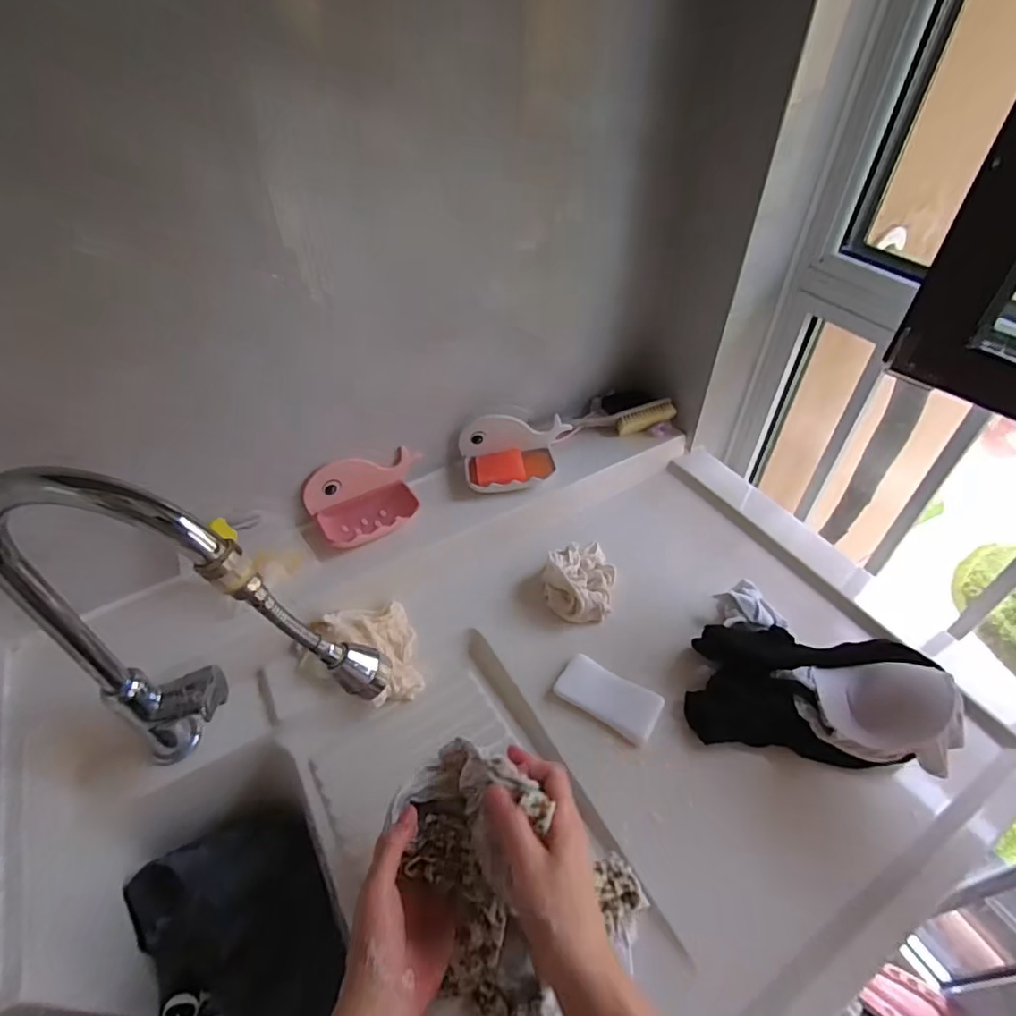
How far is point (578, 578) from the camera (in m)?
0.68
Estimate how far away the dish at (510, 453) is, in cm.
77.9
